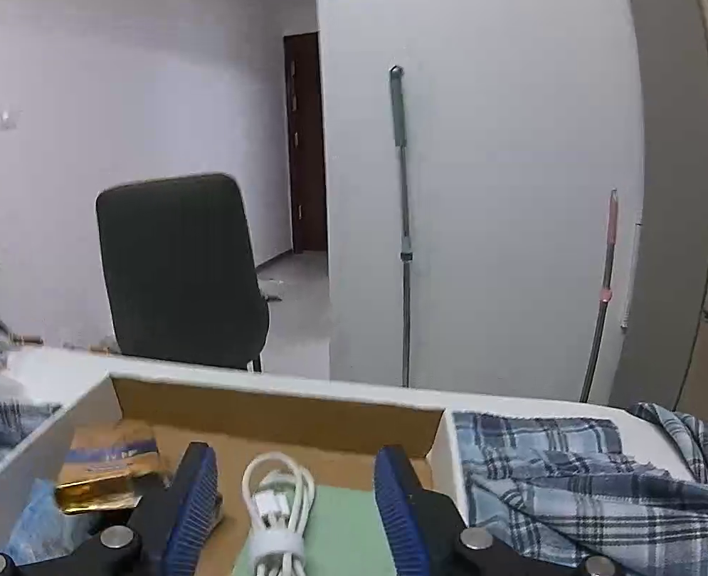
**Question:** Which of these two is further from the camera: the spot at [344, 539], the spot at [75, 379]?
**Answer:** The spot at [75, 379] is deeper.

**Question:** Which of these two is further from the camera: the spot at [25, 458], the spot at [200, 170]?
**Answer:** The spot at [200, 170] is deeper.

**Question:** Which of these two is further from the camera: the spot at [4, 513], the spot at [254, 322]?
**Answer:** The spot at [254, 322] is deeper.

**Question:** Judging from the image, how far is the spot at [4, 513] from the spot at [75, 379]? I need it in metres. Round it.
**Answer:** Just about 0.22 meters.

